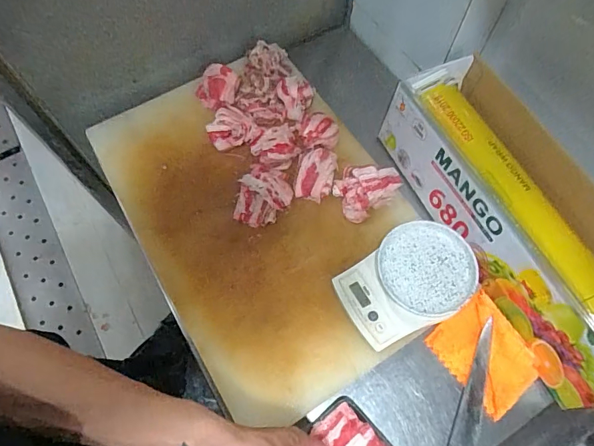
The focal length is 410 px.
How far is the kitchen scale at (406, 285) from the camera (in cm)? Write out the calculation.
Endpoints: (356, 327), (464, 239)
Real size ~ 20.0 cm
Size in the image = sqrt((464 - 356)**2 + (327 - 239)**2) = 139 px
Distance = focal length * real size / size in the image = 410 * 20.0 / 139 = 59.0 cm
